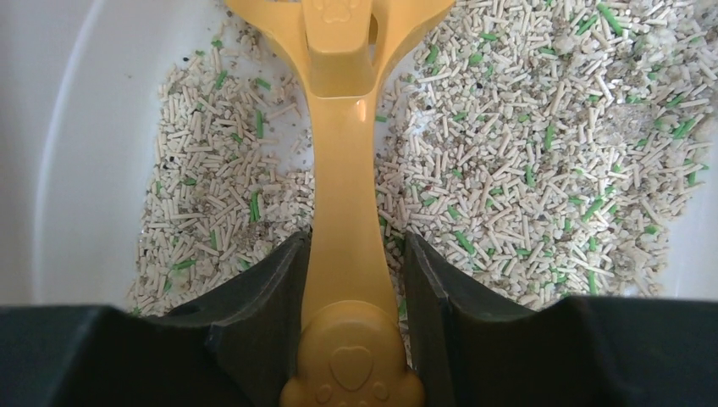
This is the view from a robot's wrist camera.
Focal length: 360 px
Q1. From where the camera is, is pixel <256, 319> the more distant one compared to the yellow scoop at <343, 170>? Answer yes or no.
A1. No

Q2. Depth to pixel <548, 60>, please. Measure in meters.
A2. 0.141

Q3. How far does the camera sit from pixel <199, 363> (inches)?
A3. 2.1

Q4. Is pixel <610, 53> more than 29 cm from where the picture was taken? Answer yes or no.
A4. No

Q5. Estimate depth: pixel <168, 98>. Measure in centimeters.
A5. 15.4

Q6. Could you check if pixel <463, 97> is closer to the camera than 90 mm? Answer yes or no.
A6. No

